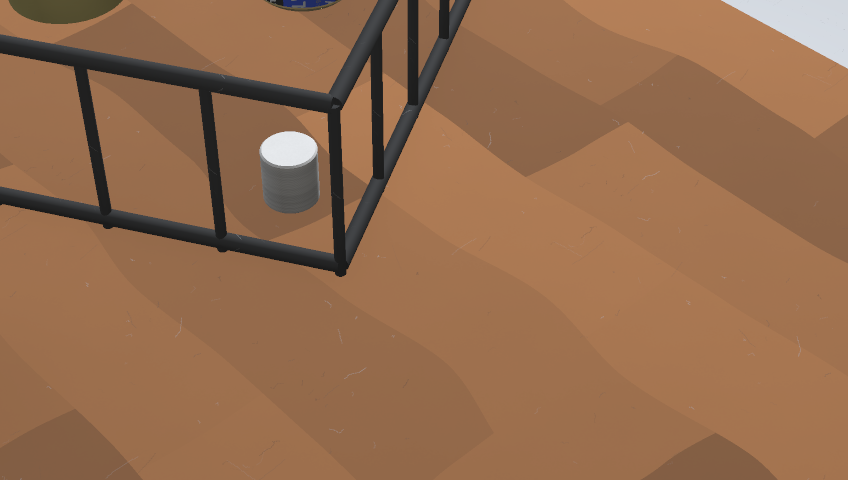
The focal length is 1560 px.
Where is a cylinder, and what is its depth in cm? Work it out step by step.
Pixel: (290, 172)
Opposite edges: (287, 132), (292, 213)
Apparent size = sqrt((292 - 287)^2 + (213 - 132)^2) = 81 px
True size ≈ 3.3 cm
Distance = focal length * true size / apparent size = 1560 * 3.3 / 81 = 63.6 cm
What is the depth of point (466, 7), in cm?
74.4
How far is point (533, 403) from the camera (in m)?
0.570
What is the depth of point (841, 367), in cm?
58.4
